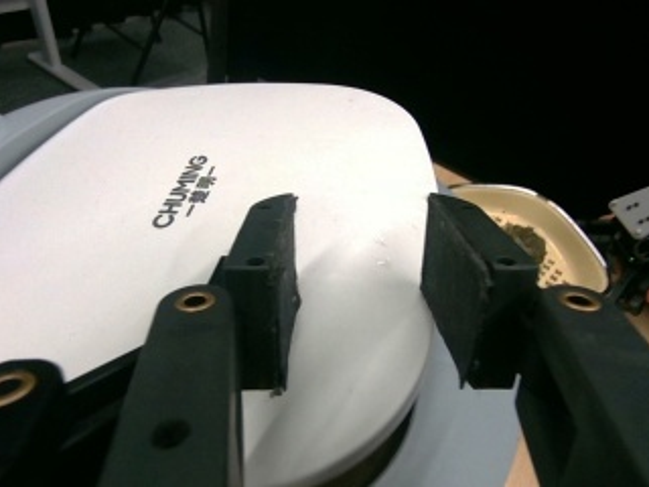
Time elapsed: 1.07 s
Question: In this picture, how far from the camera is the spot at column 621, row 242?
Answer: 49.1 cm.

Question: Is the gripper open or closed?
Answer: It is open.

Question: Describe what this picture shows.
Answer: A black two-fingered gripper is held over a smooth white lid with dark printed lettering, with a cream perforated container off to the right.

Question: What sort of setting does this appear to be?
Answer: It looks like an indoor space with a dark background and a bit of carpeted floor and furniture legs at the upper left.

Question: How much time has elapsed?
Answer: 1.07 seconds

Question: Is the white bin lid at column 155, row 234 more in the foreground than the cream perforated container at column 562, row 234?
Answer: Yes.

